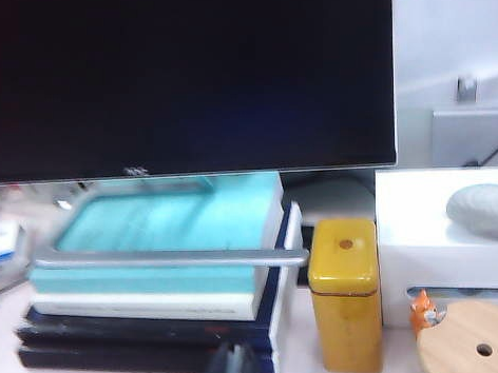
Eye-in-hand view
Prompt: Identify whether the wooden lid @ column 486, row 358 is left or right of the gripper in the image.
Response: right

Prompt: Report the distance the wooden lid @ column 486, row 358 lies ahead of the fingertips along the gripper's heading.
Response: 19.0cm

